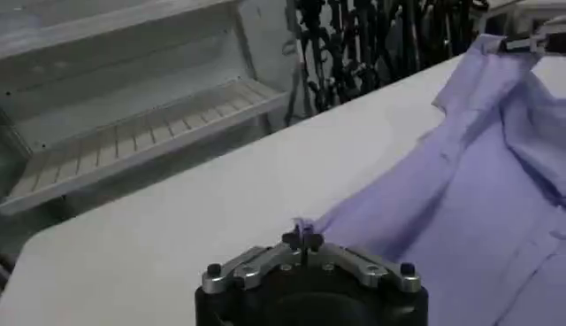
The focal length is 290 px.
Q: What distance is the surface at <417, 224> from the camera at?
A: around 33.9 centimeters
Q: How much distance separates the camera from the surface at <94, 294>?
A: around 37.8 centimeters
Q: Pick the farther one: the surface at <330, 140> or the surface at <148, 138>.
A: the surface at <148, 138>
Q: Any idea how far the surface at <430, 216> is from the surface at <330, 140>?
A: around 27.3 centimeters
